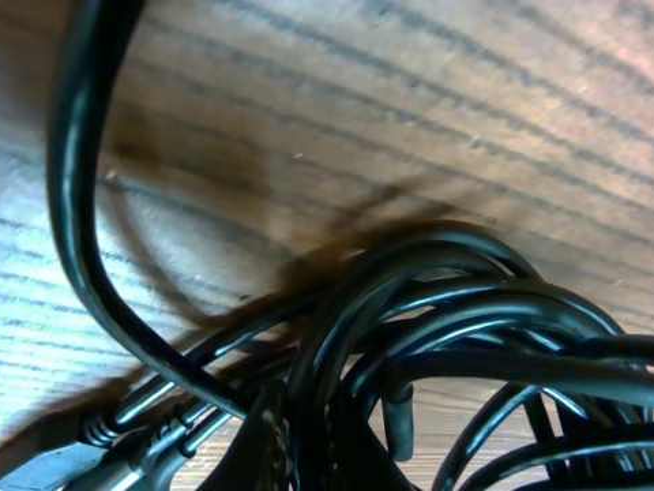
> So how far away from us is pixel x=489, y=198 in this picture?
92 millimeters
> So how far away from us is pixel x=653, y=430 in this picture?
92 millimeters
> So how far away from us is pixel x=108, y=352 in this picture?
92 millimeters
> So how far away from us is pixel x=2, y=396 in this picture?
93 millimeters
> So how far away from us is pixel x=222, y=139 in this picture?
67 millimeters
> So how far away from us is pixel x=611, y=375 in this picture?
77 millimeters
